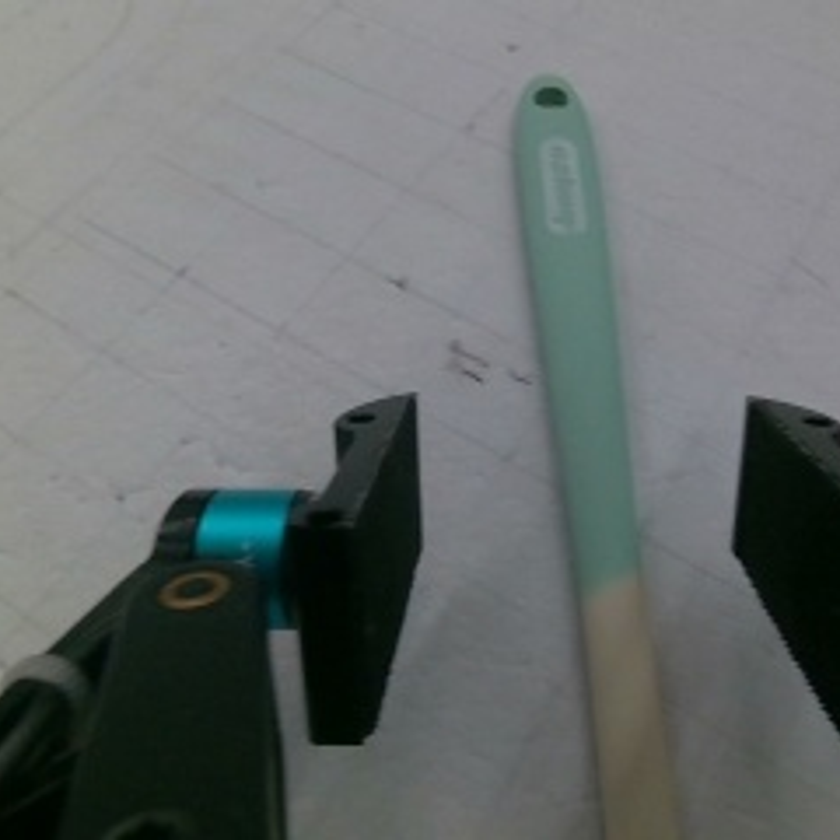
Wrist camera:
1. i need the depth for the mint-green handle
5.6 inches
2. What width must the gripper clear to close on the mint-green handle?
0.5 inches
